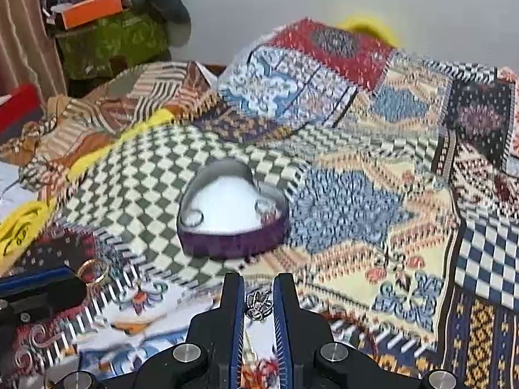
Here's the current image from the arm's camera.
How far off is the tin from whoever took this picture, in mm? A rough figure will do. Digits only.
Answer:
302
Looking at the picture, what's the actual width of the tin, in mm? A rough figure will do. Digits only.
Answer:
104
